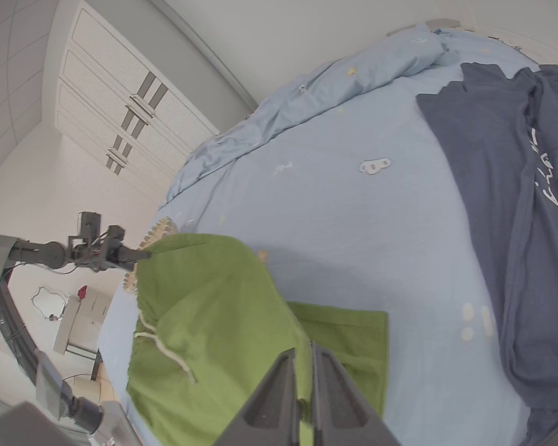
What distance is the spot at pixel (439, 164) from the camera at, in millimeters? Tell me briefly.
Looks like 218 mm.
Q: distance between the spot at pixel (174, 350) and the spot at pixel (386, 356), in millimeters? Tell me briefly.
It's about 261 mm.
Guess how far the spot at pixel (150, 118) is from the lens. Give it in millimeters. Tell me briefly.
It's roughly 1320 mm from the lens.
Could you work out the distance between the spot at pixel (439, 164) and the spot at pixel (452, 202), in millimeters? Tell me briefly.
Close to 70 mm.
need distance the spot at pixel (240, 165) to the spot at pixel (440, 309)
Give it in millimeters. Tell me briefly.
Just about 669 mm.
